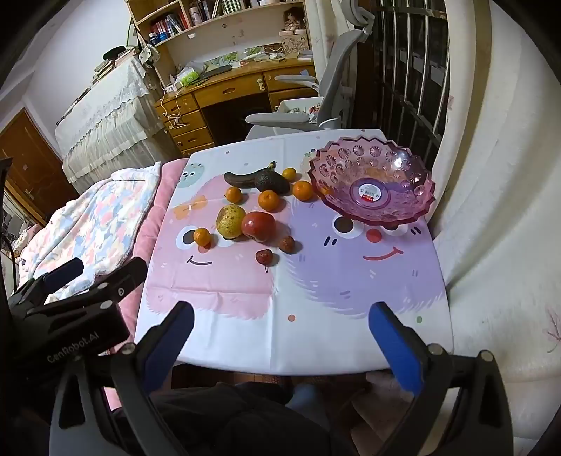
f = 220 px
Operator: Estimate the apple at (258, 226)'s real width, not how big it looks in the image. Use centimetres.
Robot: about 7.0 centimetres
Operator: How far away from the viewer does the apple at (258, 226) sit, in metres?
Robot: about 0.401 metres
